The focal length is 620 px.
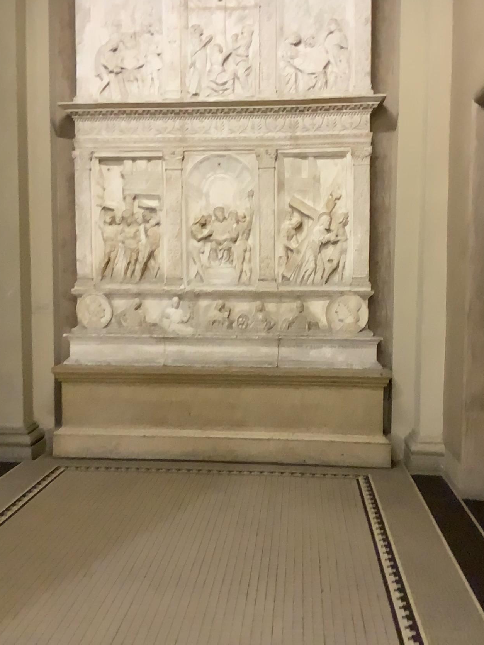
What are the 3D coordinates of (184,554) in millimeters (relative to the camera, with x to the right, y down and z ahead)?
(-312, 1269, 3404)

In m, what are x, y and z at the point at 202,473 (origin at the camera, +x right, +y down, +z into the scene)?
(-0.30, 1.16, 4.75)

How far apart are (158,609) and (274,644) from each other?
58 centimetres

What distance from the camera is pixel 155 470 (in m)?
4.78

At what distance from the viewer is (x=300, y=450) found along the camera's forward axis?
193 inches

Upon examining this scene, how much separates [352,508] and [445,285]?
1.77m

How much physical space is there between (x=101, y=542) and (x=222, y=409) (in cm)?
169

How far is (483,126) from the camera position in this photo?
4.05m

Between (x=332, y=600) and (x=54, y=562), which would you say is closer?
(x=332, y=600)

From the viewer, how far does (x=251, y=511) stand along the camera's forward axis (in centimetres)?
402

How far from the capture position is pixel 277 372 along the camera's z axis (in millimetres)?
4960

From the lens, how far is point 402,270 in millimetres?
4964

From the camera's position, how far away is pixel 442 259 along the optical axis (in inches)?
183

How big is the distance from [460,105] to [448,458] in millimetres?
2592

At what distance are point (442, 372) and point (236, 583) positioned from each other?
2.45m

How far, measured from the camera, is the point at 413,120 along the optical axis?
493cm

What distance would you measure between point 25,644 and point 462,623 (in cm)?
188

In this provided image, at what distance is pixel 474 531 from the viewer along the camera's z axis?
3.69 m

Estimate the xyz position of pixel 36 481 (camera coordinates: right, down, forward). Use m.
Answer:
(-1.48, 1.15, 4.49)
